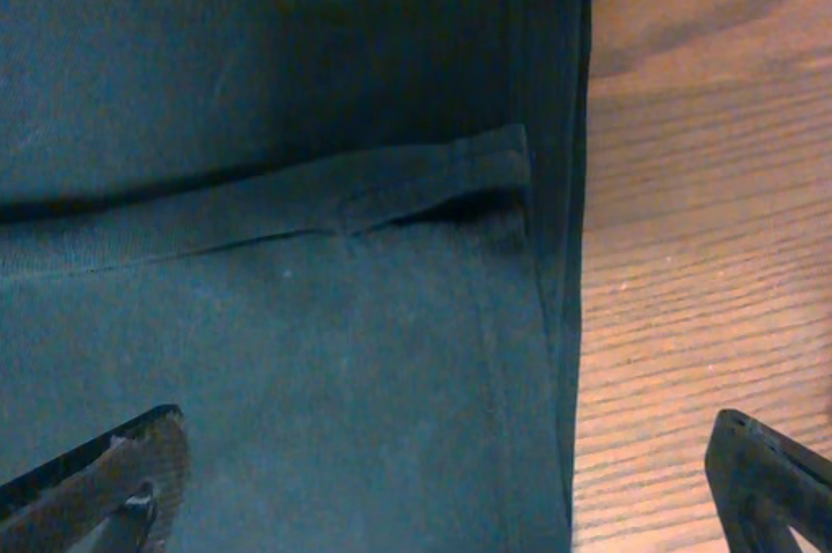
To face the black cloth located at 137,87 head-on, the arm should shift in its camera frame up.
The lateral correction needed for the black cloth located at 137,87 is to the left.
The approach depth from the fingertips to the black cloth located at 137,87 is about 2.8 inches.
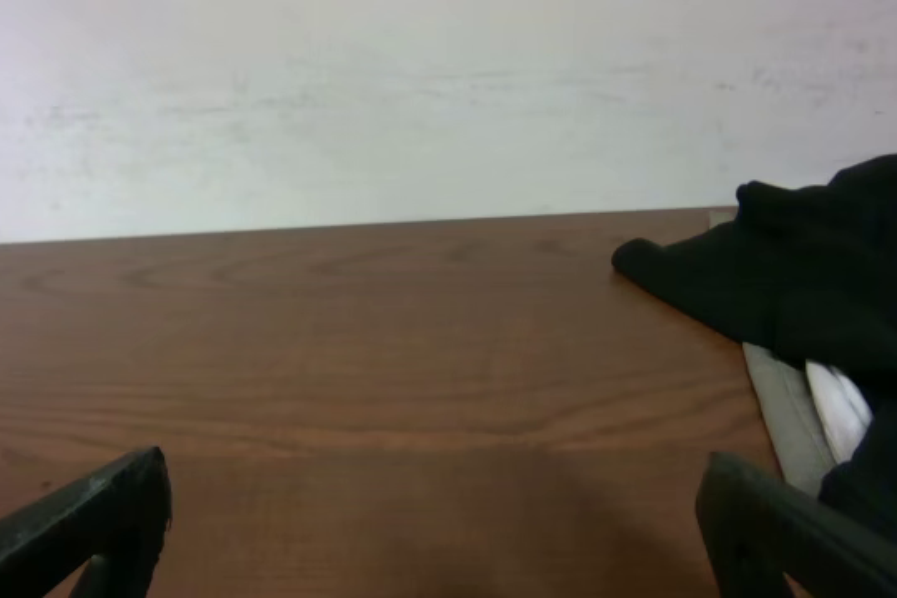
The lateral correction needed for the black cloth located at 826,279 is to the right.
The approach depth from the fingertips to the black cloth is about 11.4 inches.
